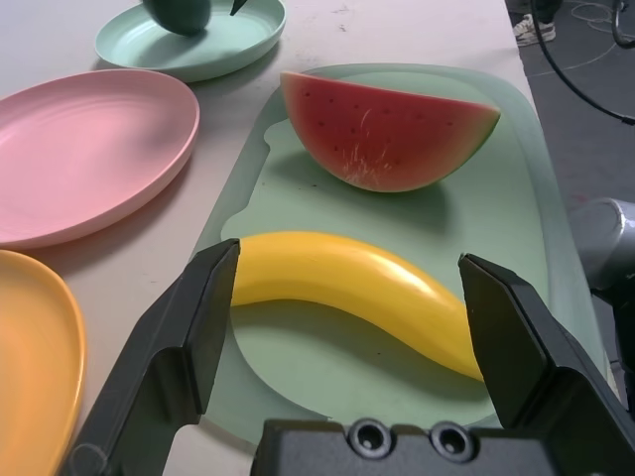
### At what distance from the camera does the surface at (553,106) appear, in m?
1.633 m

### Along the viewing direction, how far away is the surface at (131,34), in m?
0.458 m

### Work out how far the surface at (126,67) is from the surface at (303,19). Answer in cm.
22.0 cm

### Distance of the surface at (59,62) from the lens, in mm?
447 mm

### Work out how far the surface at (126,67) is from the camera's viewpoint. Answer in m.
0.385 m

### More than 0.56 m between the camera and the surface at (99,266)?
no

